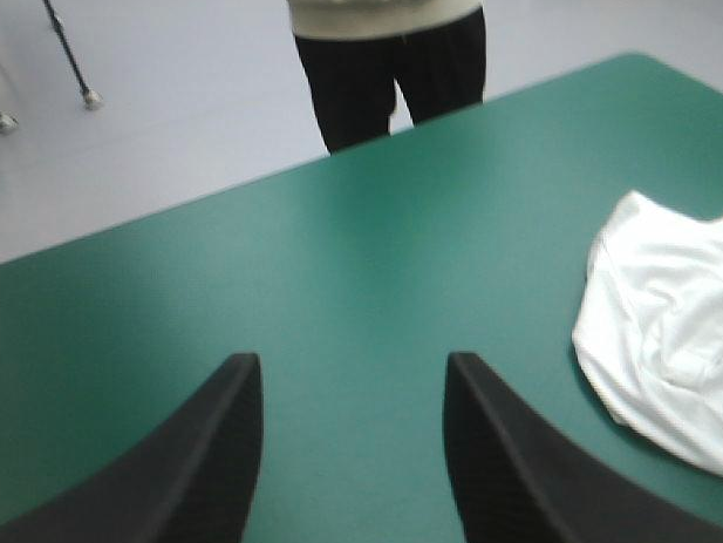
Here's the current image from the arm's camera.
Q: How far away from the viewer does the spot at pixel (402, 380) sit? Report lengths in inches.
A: 20.4 inches.
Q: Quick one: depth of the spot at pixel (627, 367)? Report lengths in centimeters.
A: 49.7 centimeters.
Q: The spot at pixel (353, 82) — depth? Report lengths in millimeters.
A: 1114 millimeters.
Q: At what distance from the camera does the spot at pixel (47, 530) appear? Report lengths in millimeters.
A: 62 millimeters.
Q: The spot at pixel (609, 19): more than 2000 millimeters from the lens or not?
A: Yes.
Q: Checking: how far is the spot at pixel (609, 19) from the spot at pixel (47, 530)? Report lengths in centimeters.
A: 324.1 centimeters.
